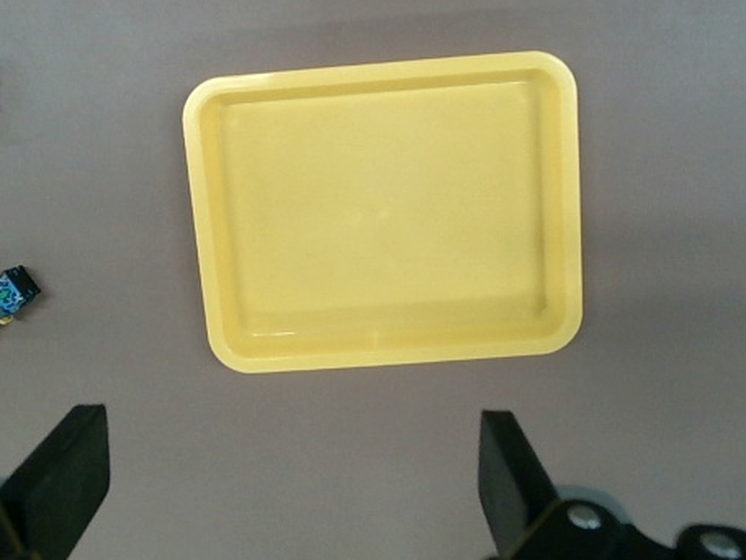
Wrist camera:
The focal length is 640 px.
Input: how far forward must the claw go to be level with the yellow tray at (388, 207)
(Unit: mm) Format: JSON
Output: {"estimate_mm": 408}
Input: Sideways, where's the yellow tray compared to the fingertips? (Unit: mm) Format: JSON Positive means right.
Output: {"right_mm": 56}
